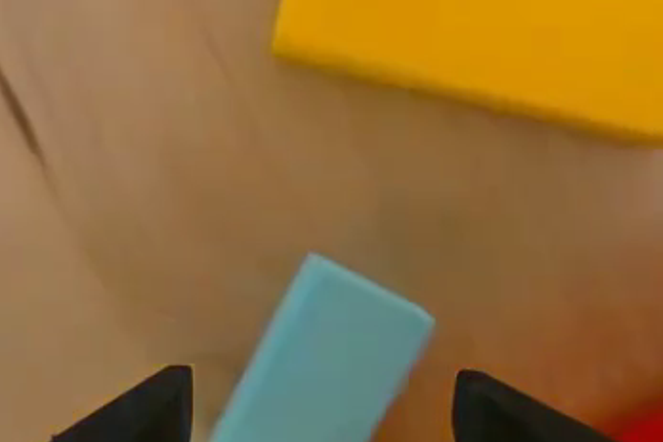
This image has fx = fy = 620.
Q1. Two claims: the yellow block at 514,31 is to the left of the pale teal block at 304,421, or the yellow block at 514,31 is to the right of the pale teal block at 304,421, from the camera's view. Which direction appears in the false claim: left or right?
A1. left

Q2. If something is placed just right of the yellow block at 514,31 in the picture, is it on the side of the yellow block at 514,31 that faces the pale teal block at 304,421?
A2. no

Q3. When handing tools across in bottom-to-top image order, which of the yellow block at 514,31 or the pale teal block at 304,421 passes over last?
A3. the yellow block

